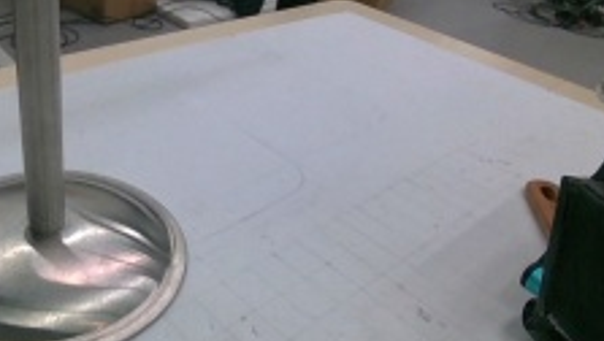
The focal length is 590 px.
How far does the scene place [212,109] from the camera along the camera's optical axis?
46.6cm

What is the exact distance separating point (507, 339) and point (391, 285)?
2.43 inches

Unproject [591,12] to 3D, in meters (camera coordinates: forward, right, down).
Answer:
(3.378, 1.507, -0.841)

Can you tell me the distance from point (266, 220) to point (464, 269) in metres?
0.12

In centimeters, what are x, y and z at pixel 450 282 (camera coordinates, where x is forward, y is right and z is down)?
(34.8, 8.1, 6.3)

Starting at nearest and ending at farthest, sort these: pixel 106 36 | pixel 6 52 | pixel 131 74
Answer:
pixel 131 74 → pixel 6 52 → pixel 106 36

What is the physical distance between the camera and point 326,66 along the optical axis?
0.59 m

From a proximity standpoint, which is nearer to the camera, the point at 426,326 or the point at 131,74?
the point at 426,326

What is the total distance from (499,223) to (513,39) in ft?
9.01

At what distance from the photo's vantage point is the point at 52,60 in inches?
9.25

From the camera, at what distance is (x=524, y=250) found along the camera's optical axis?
1.281ft

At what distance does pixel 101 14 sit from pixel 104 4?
4.9cm

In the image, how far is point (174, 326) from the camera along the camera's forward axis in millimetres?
274

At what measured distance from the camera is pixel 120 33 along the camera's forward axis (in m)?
2.06

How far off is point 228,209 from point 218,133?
0.310 feet

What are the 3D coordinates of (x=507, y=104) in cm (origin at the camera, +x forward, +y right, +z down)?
(58.5, 18.8, -6.2)

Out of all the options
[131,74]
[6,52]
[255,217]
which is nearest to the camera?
[255,217]

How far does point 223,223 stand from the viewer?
0.35 meters

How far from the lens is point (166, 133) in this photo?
423mm

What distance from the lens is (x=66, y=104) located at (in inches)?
16.96

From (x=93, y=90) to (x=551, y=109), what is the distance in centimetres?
42.3

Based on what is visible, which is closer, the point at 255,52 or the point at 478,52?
the point at 255,52

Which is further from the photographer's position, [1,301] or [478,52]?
[478,52]
